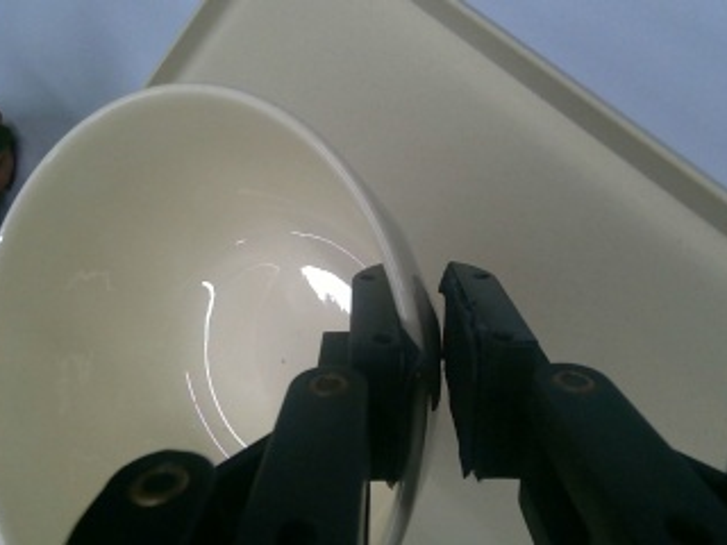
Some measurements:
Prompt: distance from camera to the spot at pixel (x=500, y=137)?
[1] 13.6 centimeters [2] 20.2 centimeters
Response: 2

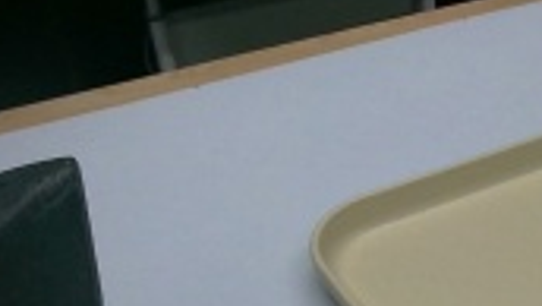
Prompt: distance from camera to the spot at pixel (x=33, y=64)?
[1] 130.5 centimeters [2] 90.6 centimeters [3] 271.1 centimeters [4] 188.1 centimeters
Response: 4

